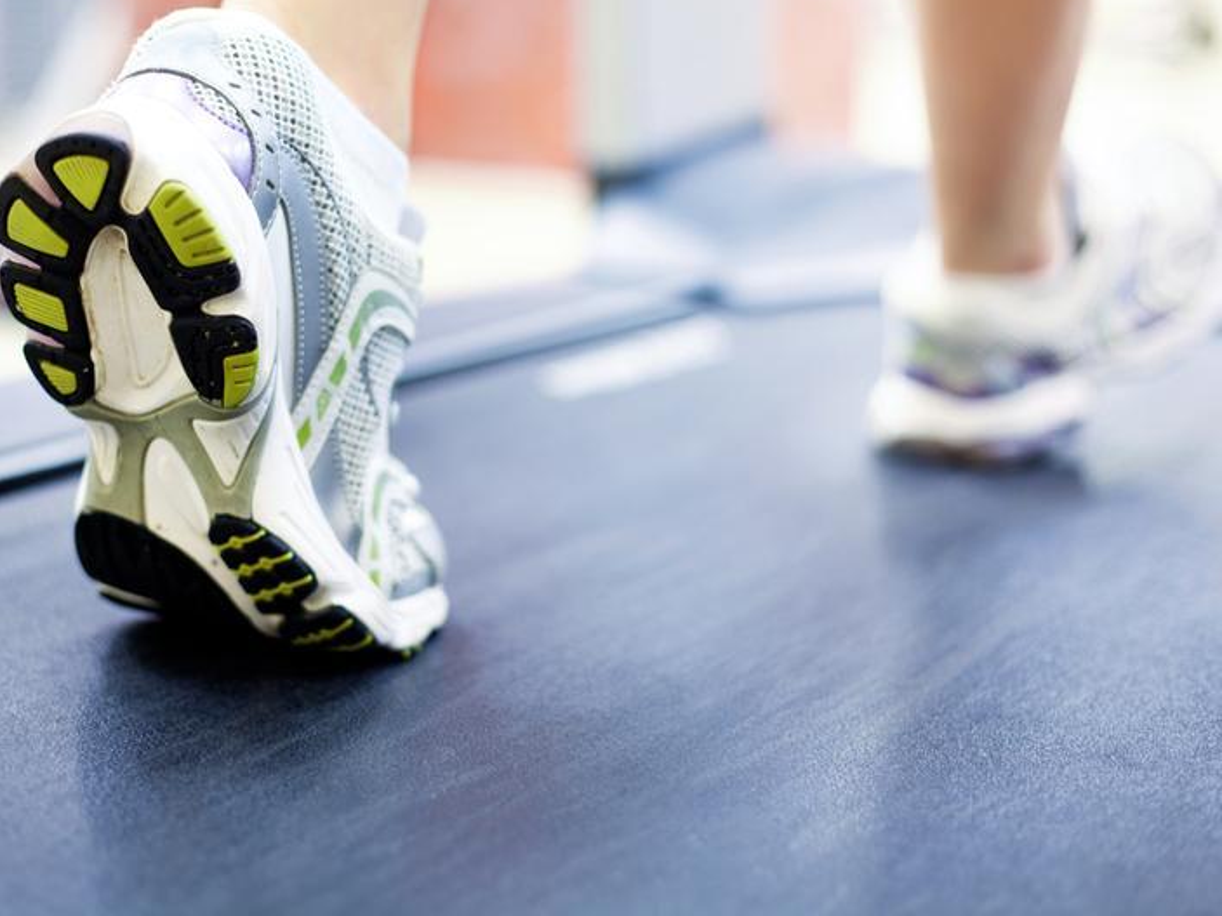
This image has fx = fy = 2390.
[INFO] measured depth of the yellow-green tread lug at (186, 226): 23 in
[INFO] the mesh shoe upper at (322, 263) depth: 26 in
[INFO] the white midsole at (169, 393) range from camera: 25 in
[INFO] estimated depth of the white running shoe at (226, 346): 24 in
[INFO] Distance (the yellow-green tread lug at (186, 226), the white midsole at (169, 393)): 2 in
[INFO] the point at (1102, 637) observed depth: 28 in
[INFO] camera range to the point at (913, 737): 25 in
